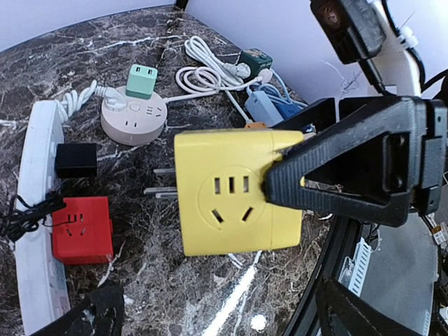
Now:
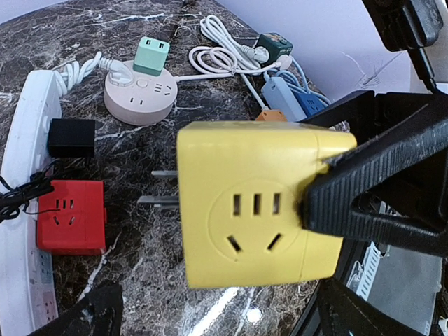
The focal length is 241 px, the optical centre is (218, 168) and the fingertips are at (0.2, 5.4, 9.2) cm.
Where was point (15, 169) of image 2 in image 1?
[30, 189]
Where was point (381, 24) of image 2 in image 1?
[335, 42]
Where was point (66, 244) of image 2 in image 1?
[78, 252]
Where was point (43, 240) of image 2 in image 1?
[58, 250]
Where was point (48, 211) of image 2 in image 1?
[62, 224]
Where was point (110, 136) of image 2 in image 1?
[110, 156]
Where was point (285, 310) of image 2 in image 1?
[280, 305]
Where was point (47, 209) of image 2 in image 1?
[60, 223]
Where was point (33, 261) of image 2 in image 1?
[51, 268]
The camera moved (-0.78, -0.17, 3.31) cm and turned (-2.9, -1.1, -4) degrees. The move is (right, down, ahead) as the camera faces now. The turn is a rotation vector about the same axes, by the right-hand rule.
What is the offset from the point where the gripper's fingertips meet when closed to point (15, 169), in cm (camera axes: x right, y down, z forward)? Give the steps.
Match in image 1: (30, 189)
Lens distortion: too large to triangulate
Depth ~ 14.1 cm
Right of the camera ~ -15.8 cm
Down from the camera ~ 0.0 cm
From the fingertips = (right, down, depth) - fingertips = (-15.8, 0.0, 14.1) - (0.2, 5.4, 9.2) = (-16.0, -5.4, 4.9) cm
Would the fingertips close on that exact spot? no
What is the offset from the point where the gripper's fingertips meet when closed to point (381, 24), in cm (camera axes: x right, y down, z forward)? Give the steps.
Match in image 1: (335, 42)
Lens distortion: too large to triangulate
Depth ~ 9.1 cm
Right of the camera ~ 8.7 cm
Down from the camera ~ -7.7 cm
From the fingertips = (right, down, depth) - fingertips = (8.7, -7.7, 9.1) - (0.2, 5.4, 9.2) = (8.5, -13.1, -0.1) cm
Would the fingertips close on that exact spot? no
